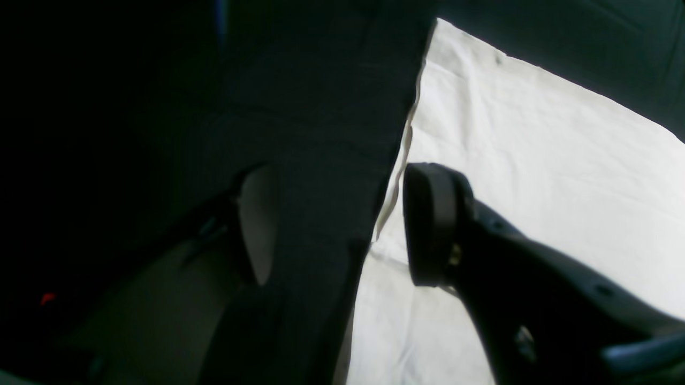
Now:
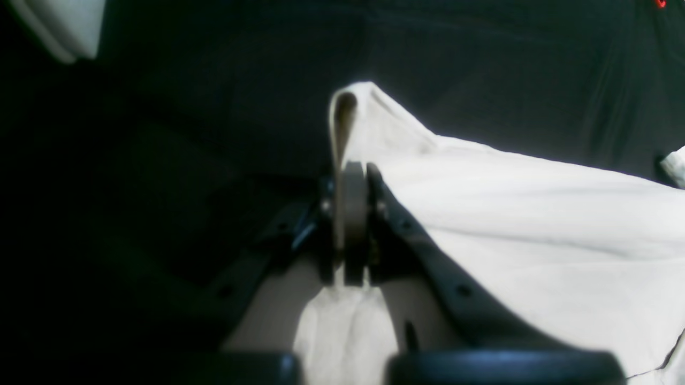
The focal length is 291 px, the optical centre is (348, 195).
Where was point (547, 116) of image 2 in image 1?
[619, 72]
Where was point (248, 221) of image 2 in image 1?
[373, 66]
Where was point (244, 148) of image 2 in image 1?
[381, 19]
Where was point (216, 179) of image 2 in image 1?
[358, 33]
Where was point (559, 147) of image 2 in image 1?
[626, 99]
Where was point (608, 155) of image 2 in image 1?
[671, 121]
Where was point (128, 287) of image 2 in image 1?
[287, 83]
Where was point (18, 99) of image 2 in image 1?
out of view
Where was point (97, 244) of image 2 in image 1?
[275, 50]
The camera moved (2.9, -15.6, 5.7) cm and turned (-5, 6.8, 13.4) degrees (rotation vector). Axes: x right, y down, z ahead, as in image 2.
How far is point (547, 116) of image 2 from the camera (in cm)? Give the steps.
In image 1: (619, 72)
Lens distortion: small
Without the rotation = (619, 72) rotated by (5, -6.8, -13.4) degrees = (536, 0)
Shift in y = 0 - 116 = -116 px
Pixels from centre = 0 - 195 = -195 px
Depth = (focal length * move down - pixels from centre * move ahead) / shift = (291 * (-15.6) - (-195) * 5.7) / (-116) = (-4539.6 - (-1111.5)) / (-116) = -3428.1 / (-116) = 29.6 cm
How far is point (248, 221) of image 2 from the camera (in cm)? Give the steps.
In image 1: (373, 66)
Lens distortion: small
Without the rotation = (373, 66) rotated by (5, -6.8, -13.4) degrees = (304, 36)
Shift in y = 36 - 221 = -185 px
Pixels from centre = 36 - 195 = -159 px
Depth = (focal length * move down - pixels from centre * move ahead) / shift = (291 * (-15.6) - (-159) * 5.7) / (-185) = (-4539.6 - (-906.3)) / (-185) = -3633.3 / (-185) = 19.6 cm
